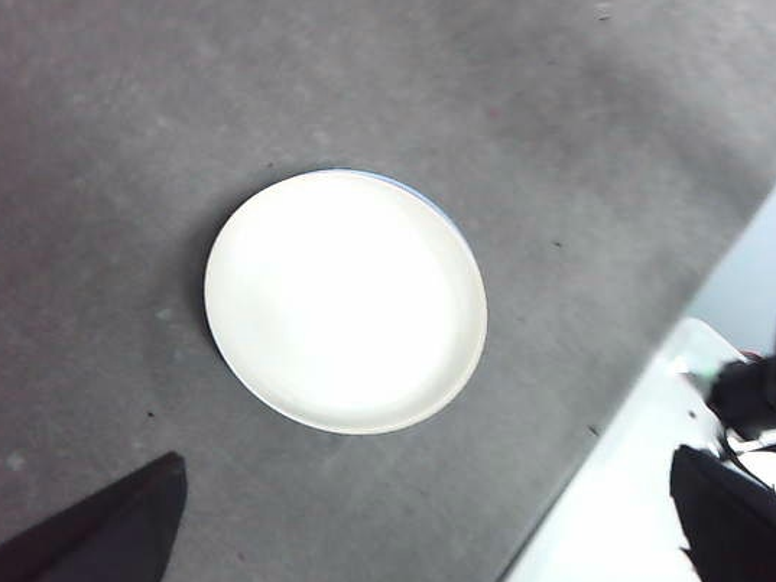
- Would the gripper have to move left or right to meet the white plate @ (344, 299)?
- left
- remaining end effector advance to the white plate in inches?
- roughly 14.2 inches
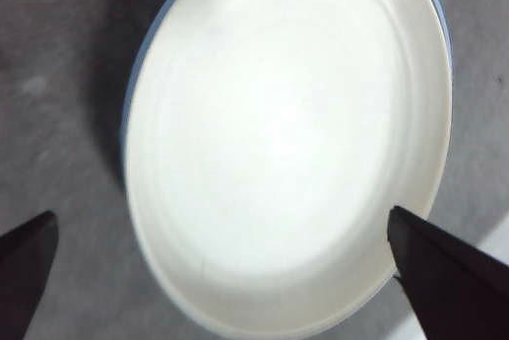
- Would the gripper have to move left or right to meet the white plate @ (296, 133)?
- right
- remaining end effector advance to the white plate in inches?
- roughly 4.8 inches
